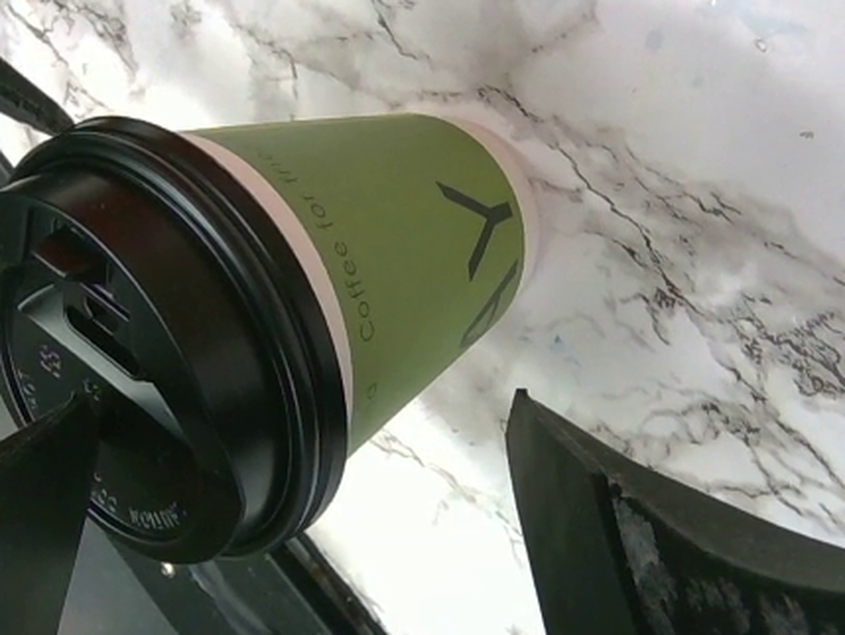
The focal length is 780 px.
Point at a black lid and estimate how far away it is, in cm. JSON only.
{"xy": [140, 288], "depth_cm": 11.6}
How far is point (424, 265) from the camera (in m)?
0.157
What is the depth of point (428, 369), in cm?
16.5
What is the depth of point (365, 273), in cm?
14.1
